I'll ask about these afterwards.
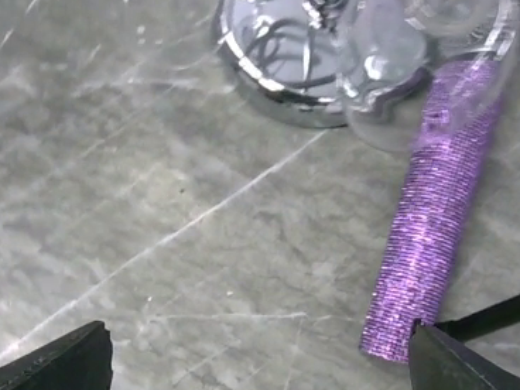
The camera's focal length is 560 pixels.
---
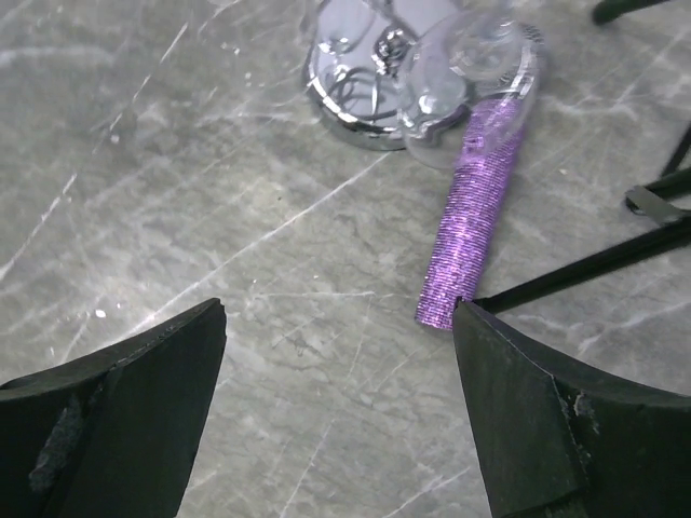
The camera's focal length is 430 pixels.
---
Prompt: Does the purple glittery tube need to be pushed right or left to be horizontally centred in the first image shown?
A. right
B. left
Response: B

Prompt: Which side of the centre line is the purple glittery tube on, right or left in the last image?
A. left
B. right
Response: B

